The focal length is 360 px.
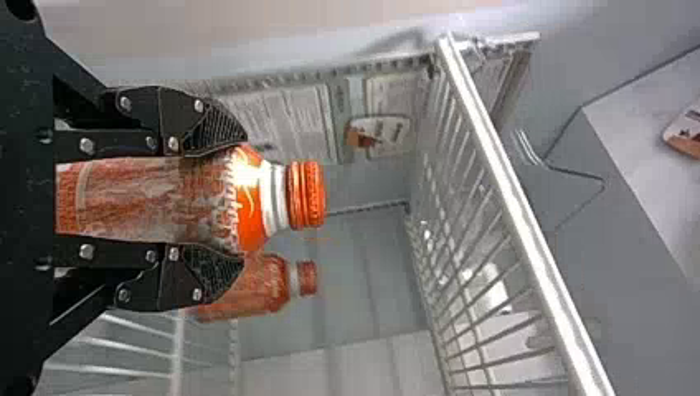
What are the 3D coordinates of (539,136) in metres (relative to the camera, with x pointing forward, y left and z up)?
(0.466, -0.239, 0.079)

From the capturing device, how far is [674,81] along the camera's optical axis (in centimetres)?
37.6

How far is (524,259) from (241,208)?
15.0 centimetres

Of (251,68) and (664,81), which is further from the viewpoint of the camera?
(664,81)

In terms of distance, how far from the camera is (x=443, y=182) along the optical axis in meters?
0.363

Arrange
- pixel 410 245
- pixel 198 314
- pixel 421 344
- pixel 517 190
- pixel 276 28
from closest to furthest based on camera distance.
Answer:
1. pixel 517 190
2. pixel 276 28
3. pixel 198 314
4. pixel 421 344
5. pixel 410 245

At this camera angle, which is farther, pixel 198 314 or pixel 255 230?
pixel 198 314

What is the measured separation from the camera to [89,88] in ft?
0.361

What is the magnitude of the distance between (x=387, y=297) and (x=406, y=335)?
0.064 m

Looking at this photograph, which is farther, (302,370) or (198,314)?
(302,370)

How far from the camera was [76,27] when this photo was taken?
25.5 cm

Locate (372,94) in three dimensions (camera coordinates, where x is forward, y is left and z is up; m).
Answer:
(0.356, -0.017, 0.101)

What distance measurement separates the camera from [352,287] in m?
0.544

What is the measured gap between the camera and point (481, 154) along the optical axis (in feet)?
0.753

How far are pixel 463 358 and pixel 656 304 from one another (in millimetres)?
201

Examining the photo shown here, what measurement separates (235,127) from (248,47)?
15.5 cm

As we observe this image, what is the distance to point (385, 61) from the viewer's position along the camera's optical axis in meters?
0.321

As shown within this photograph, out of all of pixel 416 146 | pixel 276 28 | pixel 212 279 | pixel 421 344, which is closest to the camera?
pixel 212 279

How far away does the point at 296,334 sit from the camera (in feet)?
1.690

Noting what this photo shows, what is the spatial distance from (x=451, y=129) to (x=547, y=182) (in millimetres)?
282

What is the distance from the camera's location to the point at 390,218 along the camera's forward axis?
587 millimetres

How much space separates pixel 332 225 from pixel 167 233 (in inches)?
17.12

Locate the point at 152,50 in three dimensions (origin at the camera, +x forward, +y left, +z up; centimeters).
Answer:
(27.9, 15.9, 11.5)
